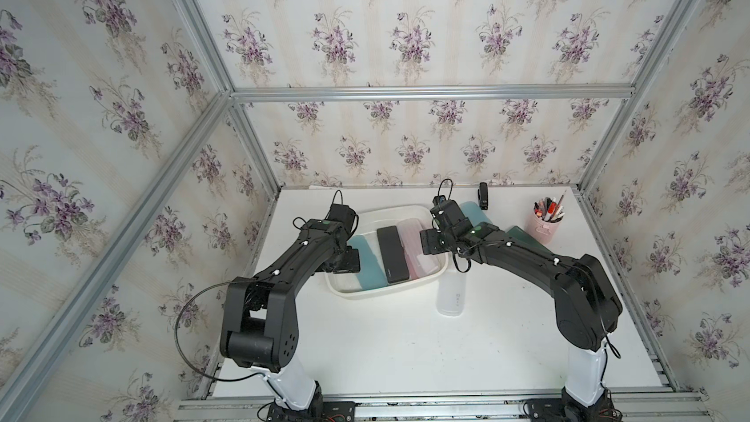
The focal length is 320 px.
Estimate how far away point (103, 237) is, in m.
0.595
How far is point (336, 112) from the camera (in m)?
1.035
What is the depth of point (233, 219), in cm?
99.7
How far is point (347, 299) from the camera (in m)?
0.924
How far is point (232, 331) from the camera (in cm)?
46.8
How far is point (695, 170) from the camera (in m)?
0.803
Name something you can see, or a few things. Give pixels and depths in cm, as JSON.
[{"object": "pink pen cup", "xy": [547, 213], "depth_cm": 101.1}, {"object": "small black device", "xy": [483, 193], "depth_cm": 118.4}]
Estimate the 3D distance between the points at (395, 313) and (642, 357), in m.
0.663
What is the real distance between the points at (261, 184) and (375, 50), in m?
0.639
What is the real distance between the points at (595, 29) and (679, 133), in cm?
35.1
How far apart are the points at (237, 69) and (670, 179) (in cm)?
122.7
